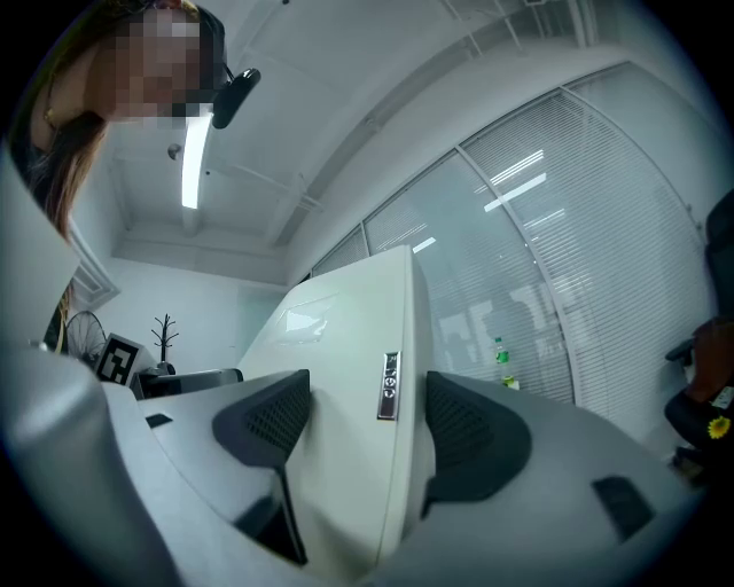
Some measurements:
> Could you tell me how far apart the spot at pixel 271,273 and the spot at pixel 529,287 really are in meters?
3.27 m
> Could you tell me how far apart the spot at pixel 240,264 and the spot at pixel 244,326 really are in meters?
1.15 m
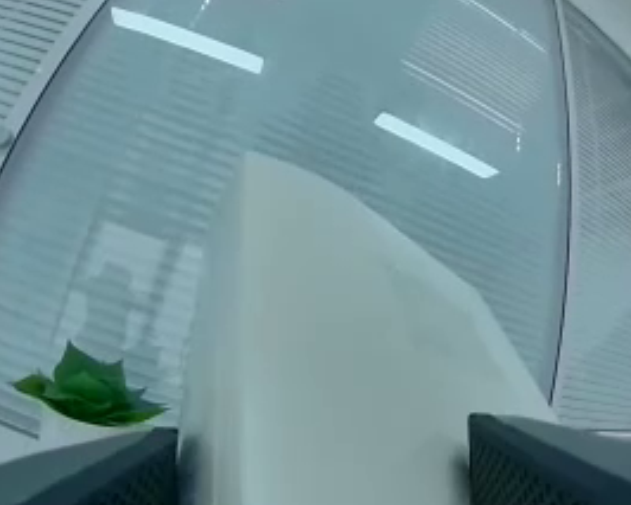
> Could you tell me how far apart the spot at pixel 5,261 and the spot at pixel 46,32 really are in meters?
0.37 m
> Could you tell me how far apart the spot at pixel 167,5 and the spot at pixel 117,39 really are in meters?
0.11 m
